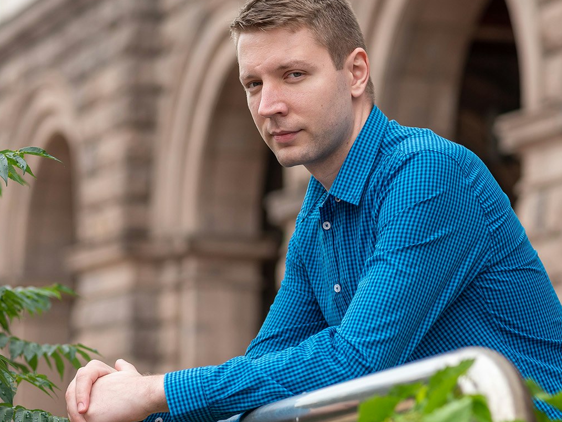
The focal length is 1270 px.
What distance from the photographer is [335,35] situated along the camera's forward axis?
2265 mm

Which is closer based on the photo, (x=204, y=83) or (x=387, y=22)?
(x=387, y=22)

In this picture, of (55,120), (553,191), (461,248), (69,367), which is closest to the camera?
(461,248)

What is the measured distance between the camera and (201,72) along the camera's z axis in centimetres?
1268

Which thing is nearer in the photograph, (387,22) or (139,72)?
(387,22)

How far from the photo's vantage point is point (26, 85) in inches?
644

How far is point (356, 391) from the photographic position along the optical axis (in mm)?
1648

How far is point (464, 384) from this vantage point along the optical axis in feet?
4.82

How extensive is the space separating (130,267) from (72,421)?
11302 millimetres

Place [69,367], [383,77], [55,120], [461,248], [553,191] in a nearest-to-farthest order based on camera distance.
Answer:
[461,248] → [553,191] → [383,77] → [69,367] → [55,120]

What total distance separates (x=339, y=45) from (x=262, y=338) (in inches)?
25.2

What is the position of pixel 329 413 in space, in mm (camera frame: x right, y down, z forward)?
(65, 272, 1698)

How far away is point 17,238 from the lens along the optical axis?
16.6 metres

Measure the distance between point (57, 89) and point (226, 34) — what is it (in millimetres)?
4012

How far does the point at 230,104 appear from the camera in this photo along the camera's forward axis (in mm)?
12642

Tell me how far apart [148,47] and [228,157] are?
1.66 metres

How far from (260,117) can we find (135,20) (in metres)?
11.6

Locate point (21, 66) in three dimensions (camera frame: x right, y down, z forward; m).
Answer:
(-3.39, -1.88, 16.65)

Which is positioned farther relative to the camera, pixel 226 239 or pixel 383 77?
pixel 226 239

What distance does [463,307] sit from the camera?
212 cm

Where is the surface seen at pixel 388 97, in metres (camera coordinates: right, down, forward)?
(0.83, -0.88, 9.82)

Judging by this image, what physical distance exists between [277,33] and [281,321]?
2.12ft

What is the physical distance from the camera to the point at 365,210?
2.28 metres
